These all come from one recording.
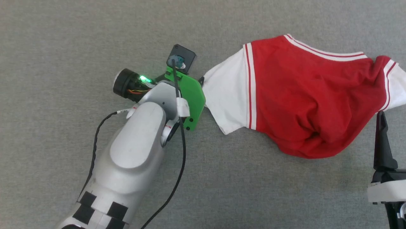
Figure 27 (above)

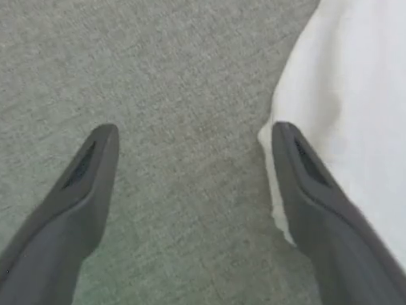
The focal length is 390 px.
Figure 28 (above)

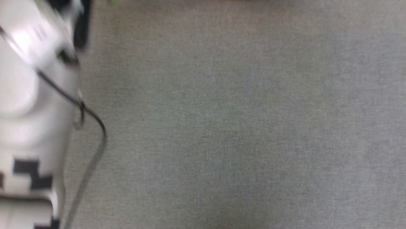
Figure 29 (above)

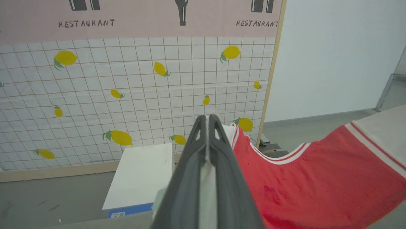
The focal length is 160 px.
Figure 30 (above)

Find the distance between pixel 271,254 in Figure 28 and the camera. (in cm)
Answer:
Pixel 271,254 in Figure 28 sits about 10.2 cm away.
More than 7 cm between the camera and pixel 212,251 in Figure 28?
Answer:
yes
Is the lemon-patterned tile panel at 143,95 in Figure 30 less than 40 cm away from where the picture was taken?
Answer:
no
